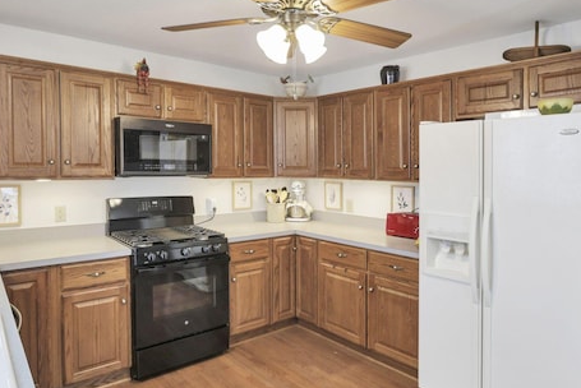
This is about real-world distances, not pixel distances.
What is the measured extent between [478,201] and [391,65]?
172 cm

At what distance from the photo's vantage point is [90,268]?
8.71 ft

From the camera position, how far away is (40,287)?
2.49 m

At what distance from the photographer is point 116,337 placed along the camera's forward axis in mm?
2782

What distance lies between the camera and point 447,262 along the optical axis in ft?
8.13

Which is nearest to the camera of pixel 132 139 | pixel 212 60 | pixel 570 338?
pixel 570 338

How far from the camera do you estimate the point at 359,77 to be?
396 centimetres

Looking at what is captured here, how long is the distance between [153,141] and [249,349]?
1738 millimetres

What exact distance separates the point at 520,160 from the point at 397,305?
51.4 inches

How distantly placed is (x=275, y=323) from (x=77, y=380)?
154 centimetres

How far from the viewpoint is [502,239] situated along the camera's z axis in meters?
2.20

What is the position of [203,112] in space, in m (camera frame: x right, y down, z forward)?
(-0.71, -0.67, 3.47)

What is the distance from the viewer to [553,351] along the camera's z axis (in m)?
2.07

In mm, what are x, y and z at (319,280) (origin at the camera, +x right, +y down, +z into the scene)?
(237, 694, 3518)

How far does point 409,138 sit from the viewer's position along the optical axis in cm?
319

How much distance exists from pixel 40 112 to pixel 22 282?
3.54 ft

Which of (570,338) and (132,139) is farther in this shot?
(132,139)

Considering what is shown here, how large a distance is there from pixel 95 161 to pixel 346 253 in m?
1.94

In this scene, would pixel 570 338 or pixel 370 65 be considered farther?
pixel 370 65

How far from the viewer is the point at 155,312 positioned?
2905 millimetres

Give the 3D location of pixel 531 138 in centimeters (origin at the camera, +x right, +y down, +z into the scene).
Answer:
(116, -27, 207)

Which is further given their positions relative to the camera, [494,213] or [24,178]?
[24,178]

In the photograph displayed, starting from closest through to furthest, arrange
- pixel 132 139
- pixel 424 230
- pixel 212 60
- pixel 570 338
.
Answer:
1. pixel 570 338
2. pixel 424 230
3. pixel 132 139
4. pixel 212 60
